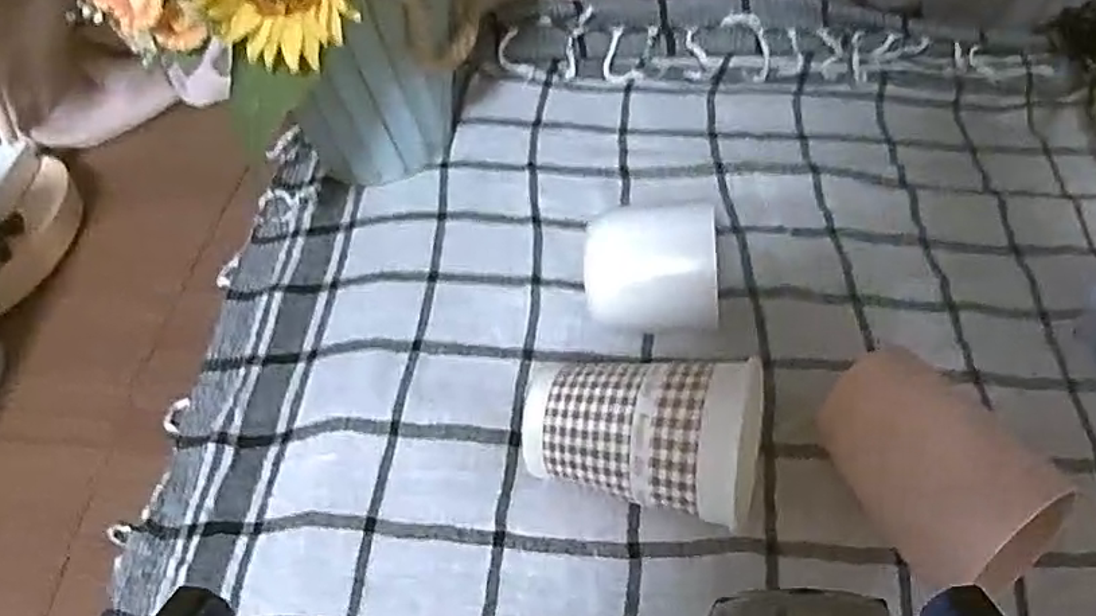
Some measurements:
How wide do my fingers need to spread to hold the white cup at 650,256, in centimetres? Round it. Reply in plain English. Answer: The true width of the white cup at 650,256 is 6 centimetres.
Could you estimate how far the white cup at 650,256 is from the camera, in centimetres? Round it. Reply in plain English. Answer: In this image, the depth of the white cup at 650,256 is roughly 39 centimetres.
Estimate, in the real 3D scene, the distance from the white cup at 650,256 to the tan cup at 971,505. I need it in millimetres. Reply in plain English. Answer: From the white cup at 650,256 to the tan cup at 971,505 it is 187 millimetres.
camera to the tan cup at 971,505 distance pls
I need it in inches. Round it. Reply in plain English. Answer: The camera is separated from the tan cup at 971,505 by 11 inches.
